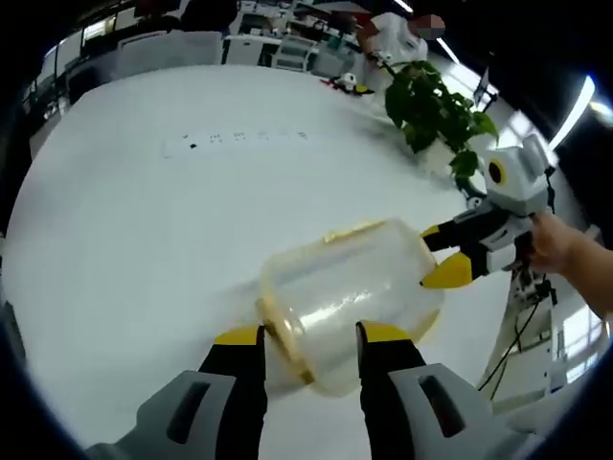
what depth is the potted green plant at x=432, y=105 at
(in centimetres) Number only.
36.8
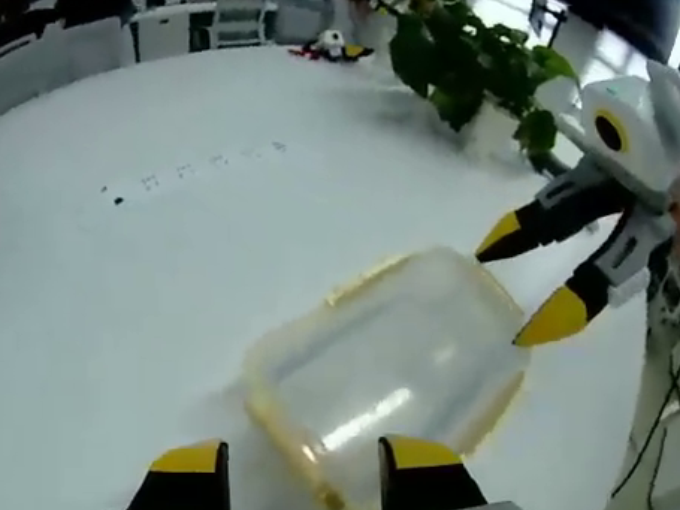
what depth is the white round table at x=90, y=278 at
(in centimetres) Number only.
20.4
